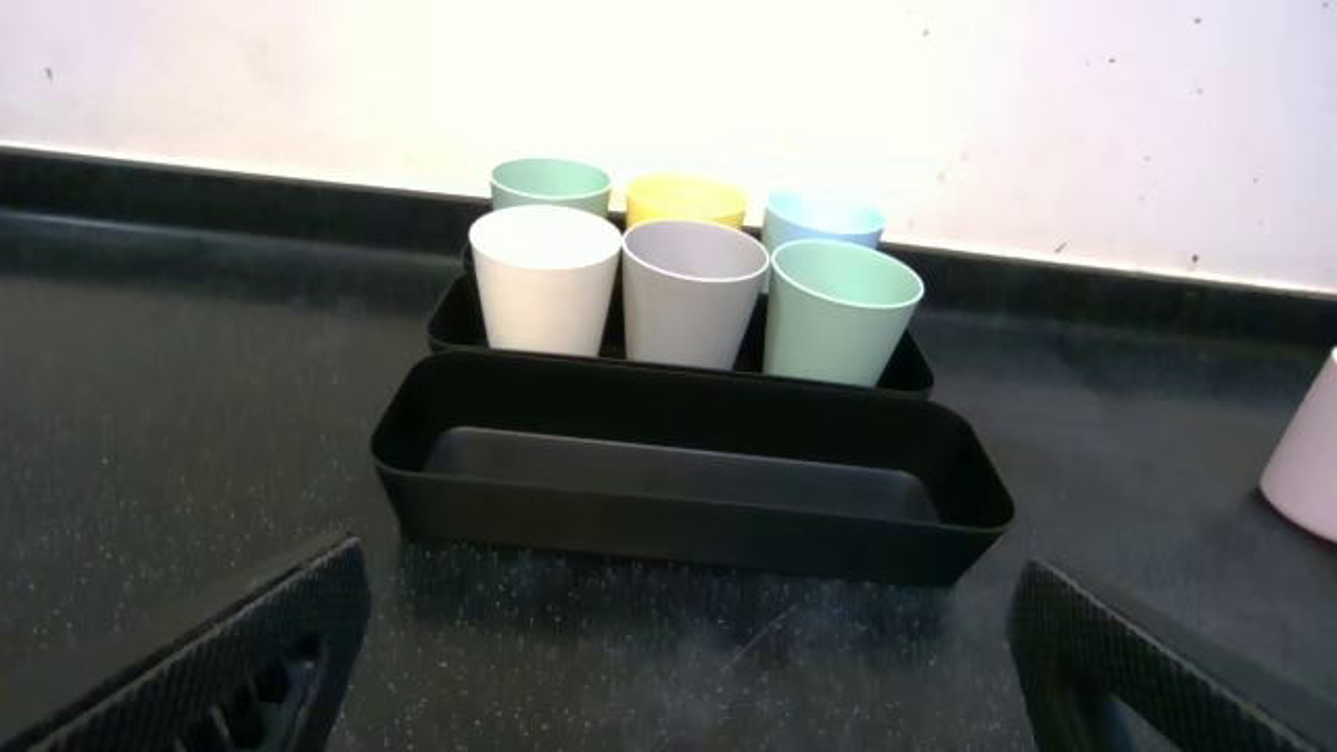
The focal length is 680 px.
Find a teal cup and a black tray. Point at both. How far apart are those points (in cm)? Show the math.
Teal cup: at (838, 337), depth ≈ 32.4 cm
Black tray: at (922, 479), depth ≈ 33.2 cm
Gap across the image ≈ 8.2 cm
Depth gap = 33.2 − 32.4 = 0.8 cm
Straight-line distance = √(gap across the image² + depth gap²) = √(8.2² + 0.8²) = 8.2 cm
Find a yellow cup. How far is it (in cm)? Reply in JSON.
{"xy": [665, 197], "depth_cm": 42.0}
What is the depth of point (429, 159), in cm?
46.9
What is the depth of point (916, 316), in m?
0.50
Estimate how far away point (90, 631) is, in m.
0.23
